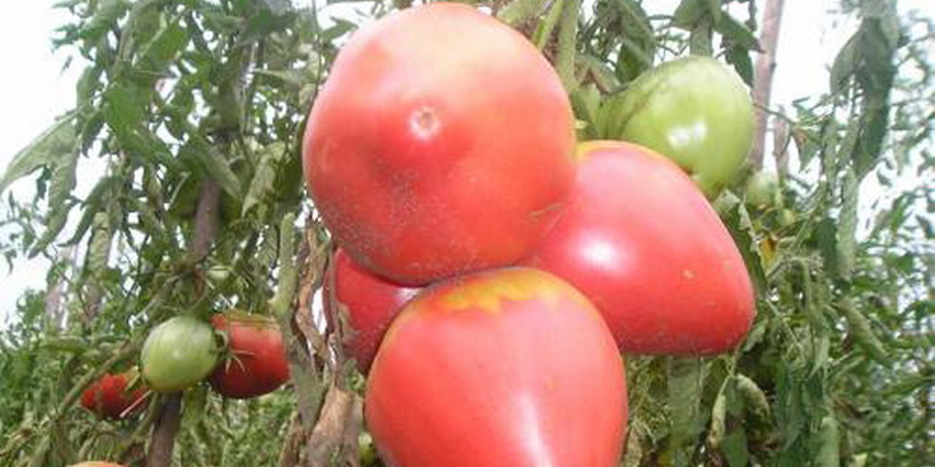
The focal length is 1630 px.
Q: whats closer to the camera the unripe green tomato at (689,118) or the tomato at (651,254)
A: The tomato
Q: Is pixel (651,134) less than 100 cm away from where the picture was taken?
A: Yes
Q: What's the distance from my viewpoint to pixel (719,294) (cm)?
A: About 67.7 cm
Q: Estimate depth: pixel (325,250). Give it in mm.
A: About 716 mm
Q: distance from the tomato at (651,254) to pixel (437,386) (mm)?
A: About 113 mm
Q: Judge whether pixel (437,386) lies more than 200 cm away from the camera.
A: No
